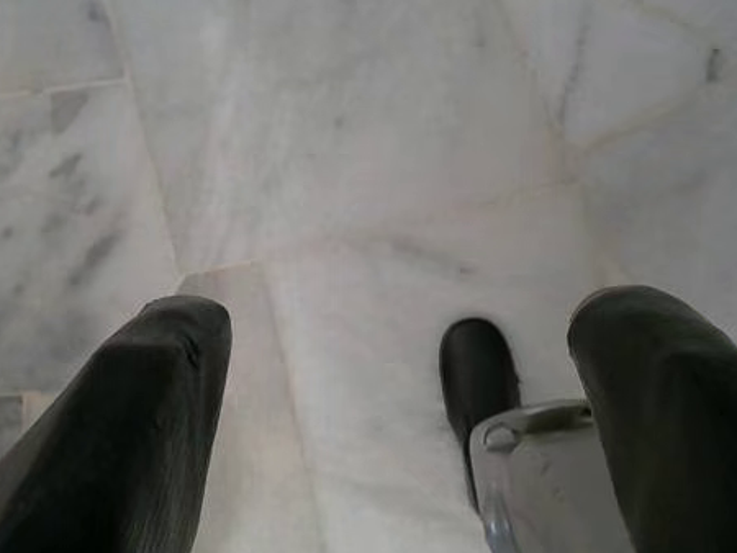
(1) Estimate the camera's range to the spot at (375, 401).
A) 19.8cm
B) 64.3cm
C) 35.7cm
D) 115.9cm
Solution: B)
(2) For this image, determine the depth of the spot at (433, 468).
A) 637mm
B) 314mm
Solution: A)
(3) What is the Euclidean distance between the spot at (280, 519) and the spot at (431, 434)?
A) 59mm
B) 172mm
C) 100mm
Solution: B)
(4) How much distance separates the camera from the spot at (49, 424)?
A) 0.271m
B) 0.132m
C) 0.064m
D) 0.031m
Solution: C)
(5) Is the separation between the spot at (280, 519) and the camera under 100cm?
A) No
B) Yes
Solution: B)
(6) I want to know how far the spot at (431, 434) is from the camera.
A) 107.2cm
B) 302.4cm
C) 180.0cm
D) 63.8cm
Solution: D)
